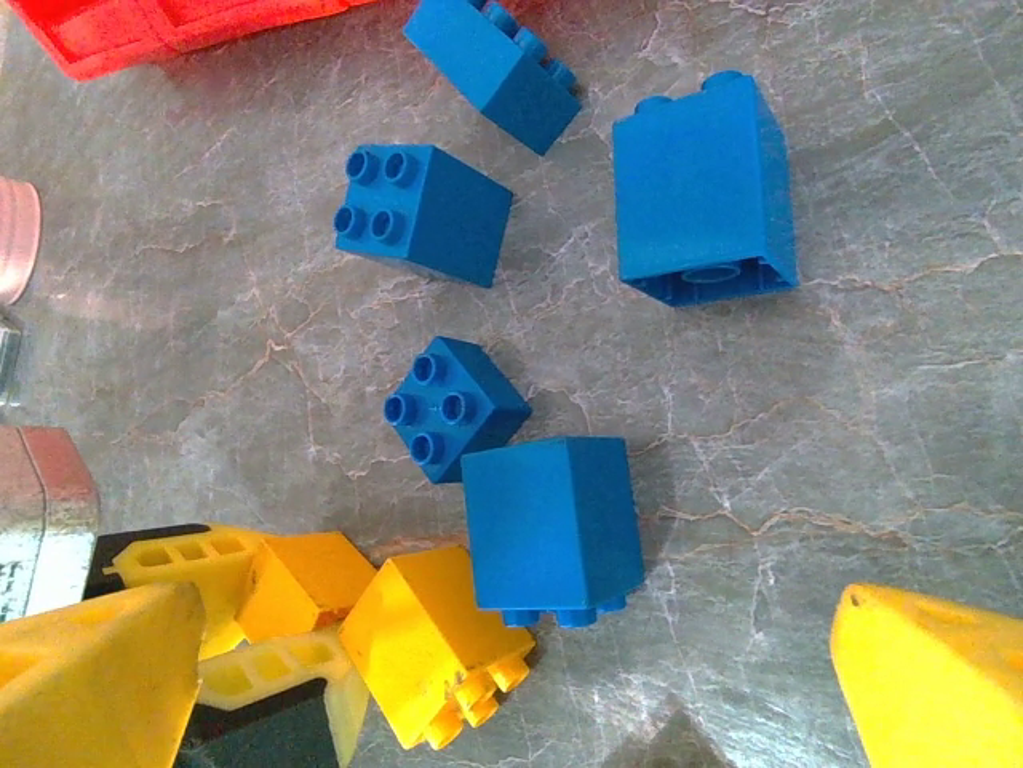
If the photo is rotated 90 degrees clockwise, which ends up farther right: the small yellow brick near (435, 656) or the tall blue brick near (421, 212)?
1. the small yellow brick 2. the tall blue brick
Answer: 2
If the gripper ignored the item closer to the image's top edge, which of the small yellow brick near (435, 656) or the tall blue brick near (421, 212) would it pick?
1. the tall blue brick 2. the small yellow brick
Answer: 2
